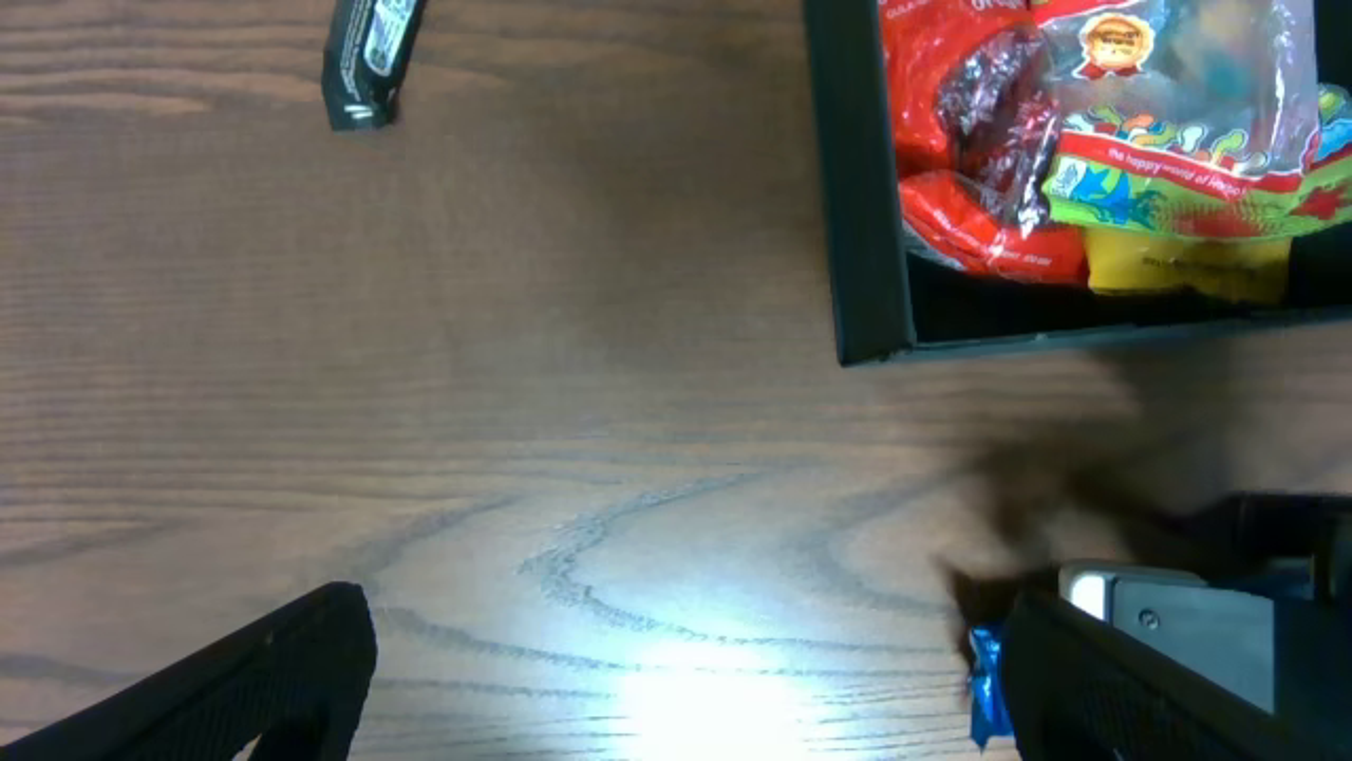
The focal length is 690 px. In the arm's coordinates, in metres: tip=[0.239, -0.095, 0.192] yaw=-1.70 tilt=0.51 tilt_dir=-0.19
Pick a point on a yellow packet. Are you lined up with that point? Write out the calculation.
Yellow packet: pixel (1137, 263)
Where the gripper would land: (662, 486)
Offset right in the picture ≈ 0.178 m
Offset up in the picture ≈ 0.091 m
Picture right, in the arm's axes = (cos(yaw), sin(yaw)) = (cos(-1.70), sin(-1.70)) = (-0.129, -0.992)
Picture up, in the arm's axes = (-sin(yaw), cos(yaw)) = (0.992, -0.129)
Move = offset right × picture right + offset up × picture up = 0.178 × (-0.129, -0.992) + 0.091 × (0.992, -0.129) = (0.067, -0.188) m
Target = tip + move = (0.239, -0.095) + (0.067, -0.188) = (0.306, -0.283) m
Length of the move = √(0.067² + (-0.188)²) = 0.200 m
Lined up (within 0.02 m)? 0.200 ≥ 0.02, so no
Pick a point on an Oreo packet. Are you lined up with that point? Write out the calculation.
Oreo packet: pixel (360, 62)
Where the gripper would land: (662, 486)
Offset right in the picture ≈ -0.126 m
Offset up in the picture ≈ 0.174 m
Picture right, in the arm's axes = (cos(yaw), sin(yaw)) = (cos(-1.70), sin(-1.70)) = (-0.129, -0.992)
Picture up, in the arm's axes = (-sin(yaw), cos(yaw)) = (0.992, -0.129)
Move = offset right × picture right + offset up × picture up = -0.126 × (-0.129, -0.992) + 0.174 × (0.992, -0.129) = (0.189, 0.103) m
Target = tip + move = (0.239, -0.095) + (0.189, 0.103) = (0.428, 0.008) m
Length of the move = √(0.189² + 0.103²) = 0.215 m
Lined up (within 0.02 m)? 0.215 ≥ 0.02, so no
